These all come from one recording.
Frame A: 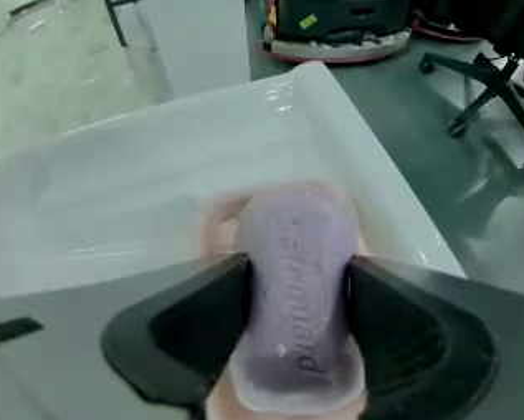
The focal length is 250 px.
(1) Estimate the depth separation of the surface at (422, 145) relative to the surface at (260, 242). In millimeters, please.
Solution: 611 mm
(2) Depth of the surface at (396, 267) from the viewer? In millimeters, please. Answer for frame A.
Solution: 85 mm
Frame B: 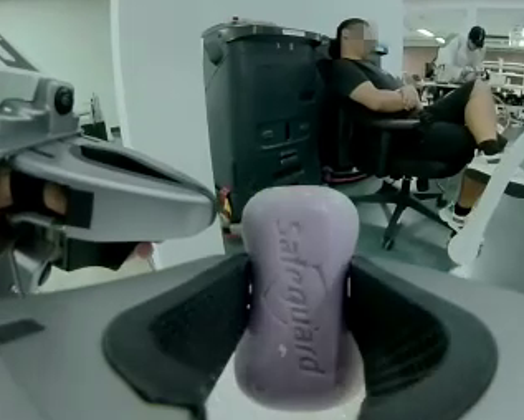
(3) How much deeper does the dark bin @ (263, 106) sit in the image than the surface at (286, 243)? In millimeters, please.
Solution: 930 mm
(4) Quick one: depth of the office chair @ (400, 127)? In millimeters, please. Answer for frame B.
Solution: 861 mm
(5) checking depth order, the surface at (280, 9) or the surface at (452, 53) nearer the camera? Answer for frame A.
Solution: the surface at (280, 9)
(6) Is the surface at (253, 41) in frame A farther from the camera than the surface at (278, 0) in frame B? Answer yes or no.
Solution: no
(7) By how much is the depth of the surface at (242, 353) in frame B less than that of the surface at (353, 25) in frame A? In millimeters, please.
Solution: 602 mm
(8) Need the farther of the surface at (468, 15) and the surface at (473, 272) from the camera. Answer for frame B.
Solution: the surface at (468, 15)
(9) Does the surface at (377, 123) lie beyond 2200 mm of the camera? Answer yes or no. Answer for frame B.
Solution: no
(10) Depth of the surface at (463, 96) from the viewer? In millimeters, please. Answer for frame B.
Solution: 784 mm
